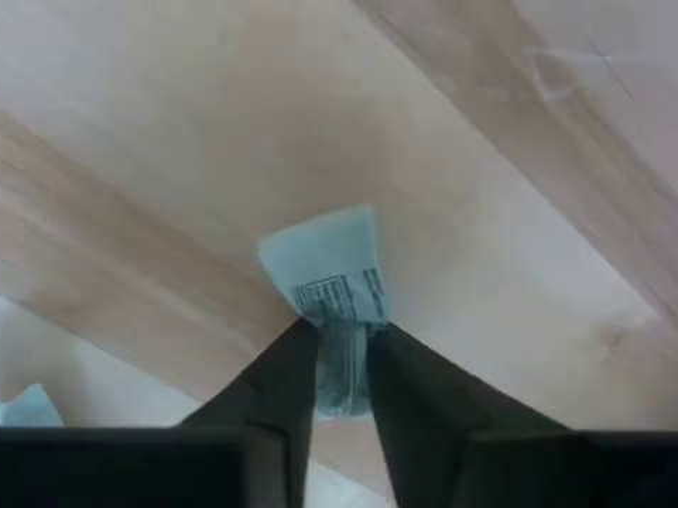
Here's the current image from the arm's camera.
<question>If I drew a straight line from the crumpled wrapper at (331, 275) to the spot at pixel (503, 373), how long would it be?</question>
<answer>I get 5.6 cm.</answer>
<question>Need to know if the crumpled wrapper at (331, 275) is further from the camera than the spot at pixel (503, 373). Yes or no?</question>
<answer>No.</answer>
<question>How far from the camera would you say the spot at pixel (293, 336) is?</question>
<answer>About 9.2 cm.</answer>
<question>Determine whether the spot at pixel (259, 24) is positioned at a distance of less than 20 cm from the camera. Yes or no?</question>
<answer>Yes.</answer>
